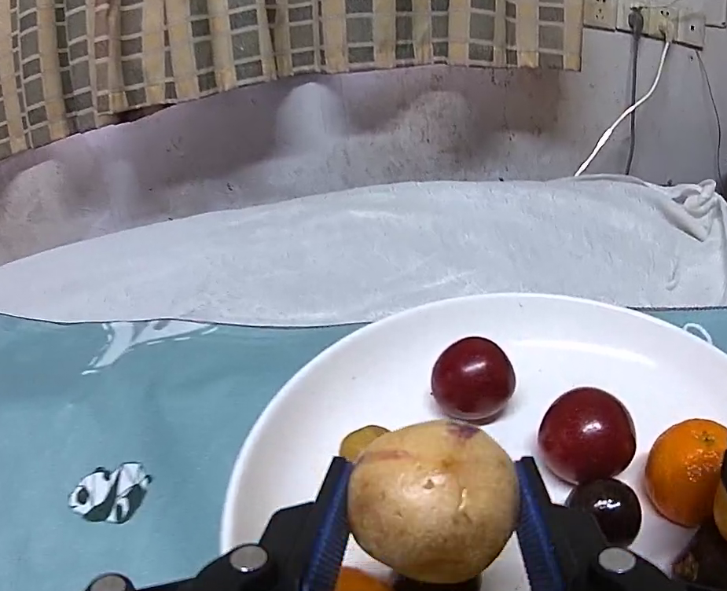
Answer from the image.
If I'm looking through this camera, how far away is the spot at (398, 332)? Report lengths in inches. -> 9.8
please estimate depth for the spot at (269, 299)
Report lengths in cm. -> 34.7
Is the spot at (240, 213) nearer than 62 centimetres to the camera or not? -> Yes.
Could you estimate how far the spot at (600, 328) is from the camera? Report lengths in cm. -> 24.1
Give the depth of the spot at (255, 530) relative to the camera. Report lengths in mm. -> 160
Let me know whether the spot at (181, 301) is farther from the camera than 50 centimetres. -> No.
